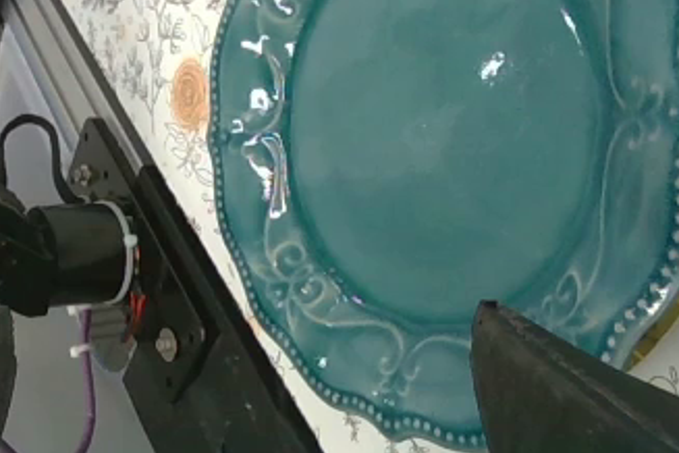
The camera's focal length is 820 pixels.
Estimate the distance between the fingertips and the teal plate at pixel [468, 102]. Approximately 13.8 cm.
